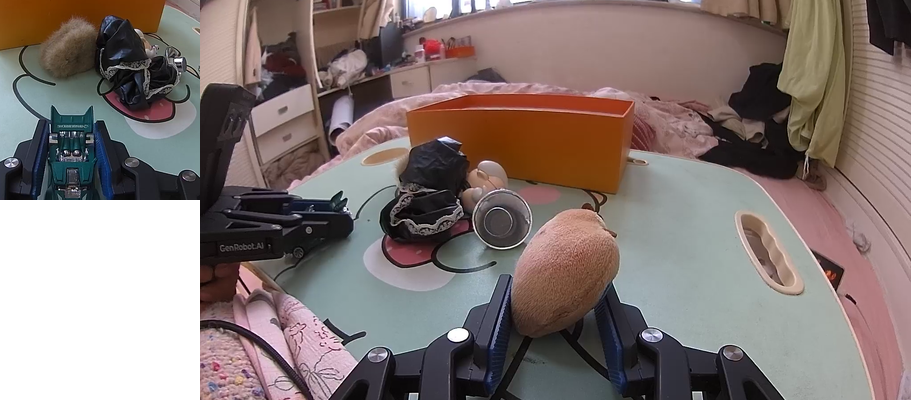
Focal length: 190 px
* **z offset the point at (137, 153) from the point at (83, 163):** 3.2 centimetres
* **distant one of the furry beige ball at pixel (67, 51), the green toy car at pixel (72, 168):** The furry beige ball
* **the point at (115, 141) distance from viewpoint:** 9.7 centimetres
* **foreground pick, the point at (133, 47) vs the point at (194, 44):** The point at (133, 47)
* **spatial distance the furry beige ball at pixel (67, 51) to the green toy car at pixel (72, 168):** 9.3 centimetres
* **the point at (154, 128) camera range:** 14.5 centimetres
